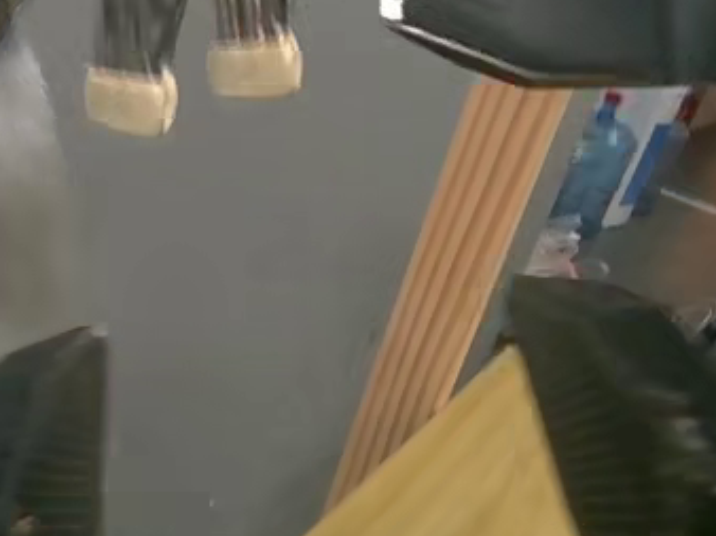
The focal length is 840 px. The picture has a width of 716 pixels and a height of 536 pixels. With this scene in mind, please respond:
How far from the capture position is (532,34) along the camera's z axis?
0.156m

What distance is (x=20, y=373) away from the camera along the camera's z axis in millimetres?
85

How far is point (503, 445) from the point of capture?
0.476 metres

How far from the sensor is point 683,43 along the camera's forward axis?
0.511 ft

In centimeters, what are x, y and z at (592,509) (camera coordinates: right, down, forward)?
(2.4, 2.5, 9.0)

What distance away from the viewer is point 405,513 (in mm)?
395

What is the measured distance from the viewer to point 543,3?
15.6 centimetres

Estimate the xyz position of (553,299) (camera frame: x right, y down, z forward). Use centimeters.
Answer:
(2.3, 0.4, 10.3)

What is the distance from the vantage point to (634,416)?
0.263 ft

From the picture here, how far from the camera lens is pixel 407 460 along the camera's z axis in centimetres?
43.0

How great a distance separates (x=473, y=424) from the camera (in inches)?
18.89

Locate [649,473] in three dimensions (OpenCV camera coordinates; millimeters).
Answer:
(26, 19, 79)
